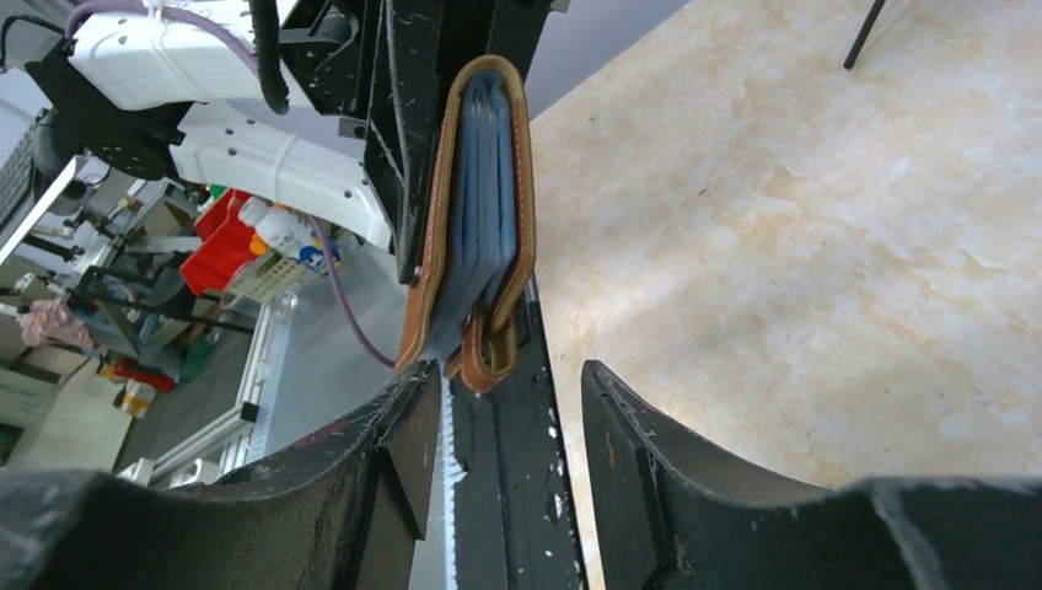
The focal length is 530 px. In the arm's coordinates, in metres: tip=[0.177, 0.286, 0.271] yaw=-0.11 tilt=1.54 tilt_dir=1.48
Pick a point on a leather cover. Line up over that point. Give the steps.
Leather cover: at (479, 240)
Where the gripper would land: (766, 549)
Offset right in the picture ≈ 0.008 m (measured parallel to the ground, though from here the point appears left of the landing spot)
Offset up in the picture ≈ 0.027 m
Picture right, in the arm's axes = (cos(yaw), sin(yaw)) = (cos(-0.11), sin(-0.11)) = (0.994, -0.110)
Picture up, in the arm's axes = (-sin(yaw), cos(yaw)) = (0.110, 0.994)
Move = offset right · picture right + offset up · picture up = 0.008 · (0.994, -0.110) + 0.027 · (0.110, 0.994) = (0.011, 0.026) m
Goal = tip + move = (0.177, 0.286) + (0.011, 0.026) = (0.188, 0.312) m
Length of the move = √(0.011² + 0.026²) = 0.028 m
Lined up already (within 0.02 m)? 0.028 ≥ 0.02, so no
